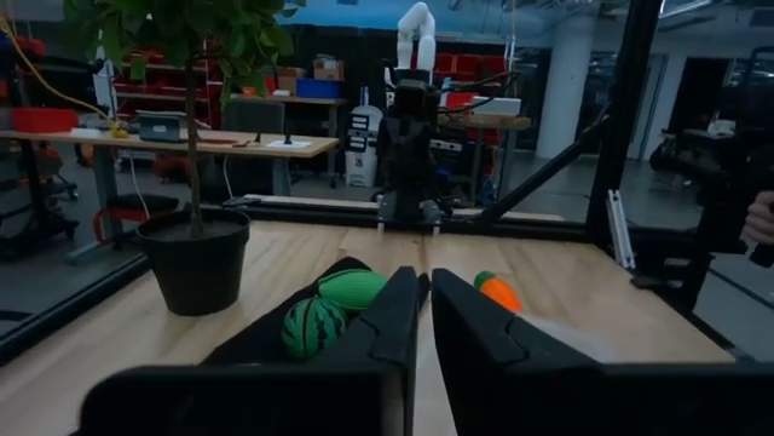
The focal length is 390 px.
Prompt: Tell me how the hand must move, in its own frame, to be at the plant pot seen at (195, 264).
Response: left: 22.7 centimetres; down: 13.7 centimetres; forward: 29.2 centimetres

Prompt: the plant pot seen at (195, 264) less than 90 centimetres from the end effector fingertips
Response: yes

